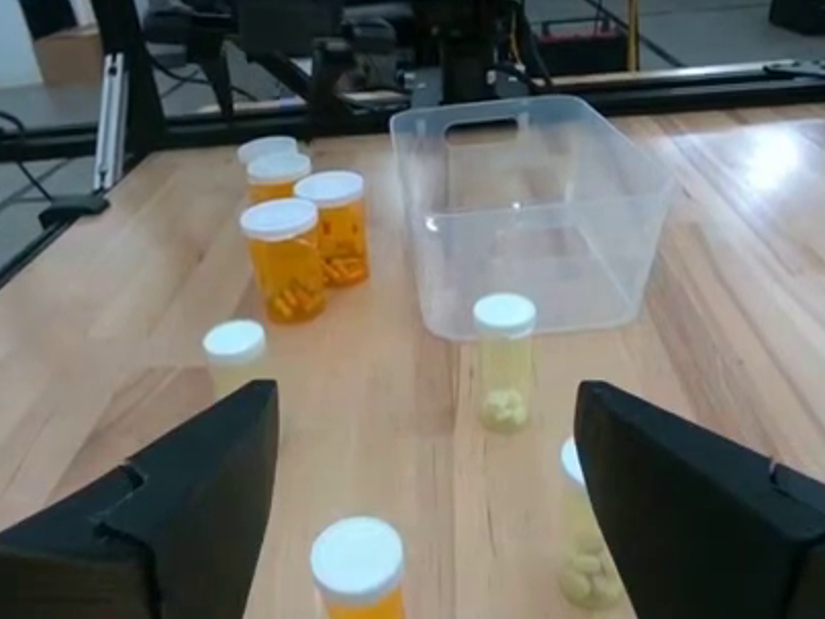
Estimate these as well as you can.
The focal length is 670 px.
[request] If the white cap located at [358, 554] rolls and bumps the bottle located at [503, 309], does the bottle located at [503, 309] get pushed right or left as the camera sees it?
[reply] right
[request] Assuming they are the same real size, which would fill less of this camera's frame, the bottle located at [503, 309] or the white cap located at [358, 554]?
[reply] the bottle
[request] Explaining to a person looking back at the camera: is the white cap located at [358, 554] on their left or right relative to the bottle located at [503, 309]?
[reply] right
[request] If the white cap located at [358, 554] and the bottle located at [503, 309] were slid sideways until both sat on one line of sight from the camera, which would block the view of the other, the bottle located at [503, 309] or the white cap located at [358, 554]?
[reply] the white cap
